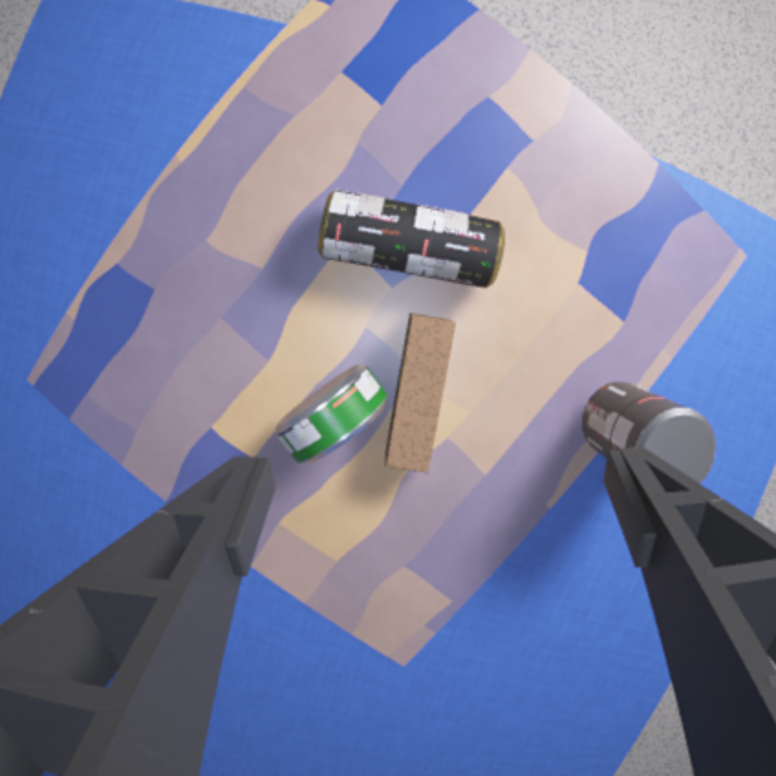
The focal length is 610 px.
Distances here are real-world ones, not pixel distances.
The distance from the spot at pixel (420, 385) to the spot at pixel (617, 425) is 149 mm.
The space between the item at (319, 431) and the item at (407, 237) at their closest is 73 mm.
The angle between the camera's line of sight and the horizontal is 80°.
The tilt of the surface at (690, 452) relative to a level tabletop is 0°.
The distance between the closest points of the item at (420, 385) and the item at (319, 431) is 8 mm.
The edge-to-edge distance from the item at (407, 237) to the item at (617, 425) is 130 mm.
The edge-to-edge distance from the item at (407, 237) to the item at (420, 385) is 29 mm.
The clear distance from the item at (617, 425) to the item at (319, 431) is 166 mm.
